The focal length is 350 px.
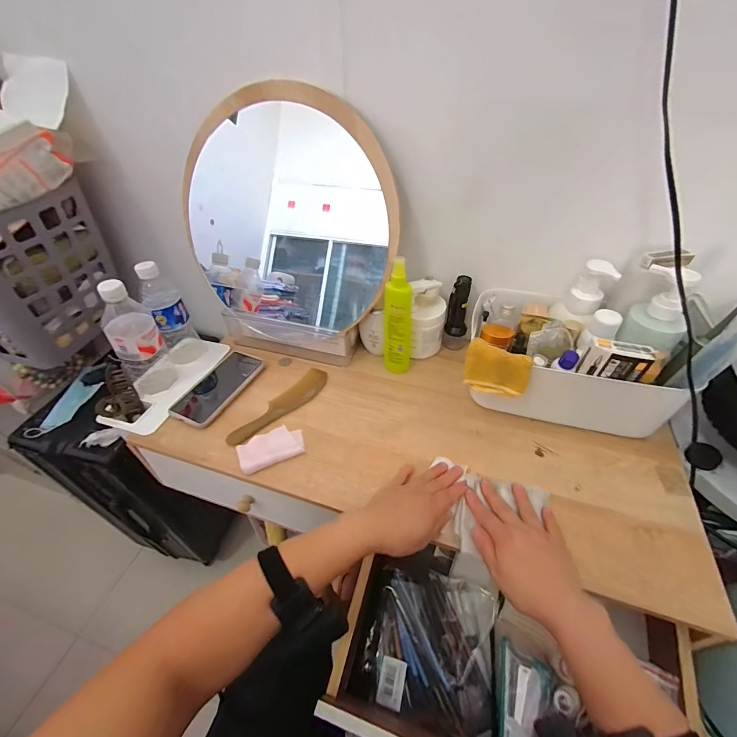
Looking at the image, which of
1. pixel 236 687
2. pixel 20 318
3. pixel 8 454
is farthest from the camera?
pixel 8 454

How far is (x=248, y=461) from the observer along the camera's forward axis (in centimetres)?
50.7

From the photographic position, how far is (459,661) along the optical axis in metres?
0.430

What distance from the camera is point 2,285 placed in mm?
598

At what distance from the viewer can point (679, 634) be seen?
397 mm

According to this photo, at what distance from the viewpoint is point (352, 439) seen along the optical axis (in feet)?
1.792

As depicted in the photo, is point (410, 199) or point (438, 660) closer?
point (438, 660)

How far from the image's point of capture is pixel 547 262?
1.877ft

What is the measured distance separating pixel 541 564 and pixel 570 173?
51.3 cm

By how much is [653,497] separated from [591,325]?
0.243 metres

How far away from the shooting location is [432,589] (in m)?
0.486

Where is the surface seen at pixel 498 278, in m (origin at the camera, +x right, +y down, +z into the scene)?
(0.228, -0.157, 0.614)

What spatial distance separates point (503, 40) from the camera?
42.8cm

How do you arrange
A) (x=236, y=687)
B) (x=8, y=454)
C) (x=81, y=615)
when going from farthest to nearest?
(x=8, y=454), (x=81, y=615), (x=236, y=687)

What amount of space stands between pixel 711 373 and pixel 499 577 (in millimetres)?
362

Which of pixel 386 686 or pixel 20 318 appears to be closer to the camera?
pixel 386 686

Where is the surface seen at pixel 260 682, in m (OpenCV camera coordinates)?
(-0.146, 0.428, 0.478)

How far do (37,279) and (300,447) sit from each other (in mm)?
564

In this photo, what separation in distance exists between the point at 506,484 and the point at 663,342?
0.275 metres

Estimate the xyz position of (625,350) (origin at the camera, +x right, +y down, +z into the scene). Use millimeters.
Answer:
(316, -22, 431)

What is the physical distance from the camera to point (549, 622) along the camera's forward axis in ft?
1.065

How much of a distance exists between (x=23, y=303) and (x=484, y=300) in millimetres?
828

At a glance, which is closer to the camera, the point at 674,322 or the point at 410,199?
the point at 674,322
